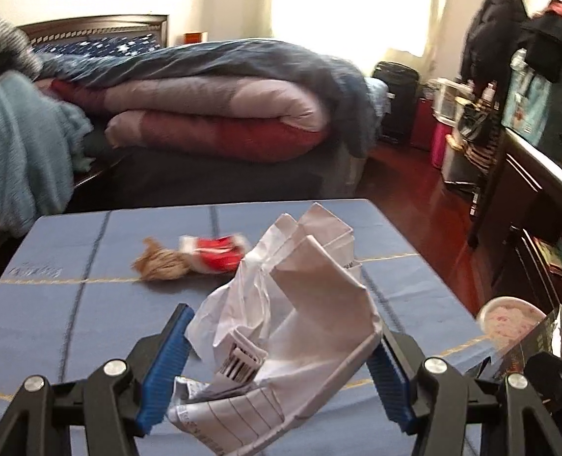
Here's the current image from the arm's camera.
closest between the spot at pixel (385,243) and the spot at pixel (179,140): The spot at pixel (385,243).
depth to the spot at pixel (276,450): 7.0 in.
deeper object, the spot at pixel (453,122) vs the spot at pixel (417,275): The spot at pixel (453,122).
the spot at pixel (168,440) camera distance: 6.8 in.
distance camera to the spot at pixel (489,71): 44.6 in.
measured distance the spot at pixel (453,122) to the spot at pixel (276,450): 94.6 in.
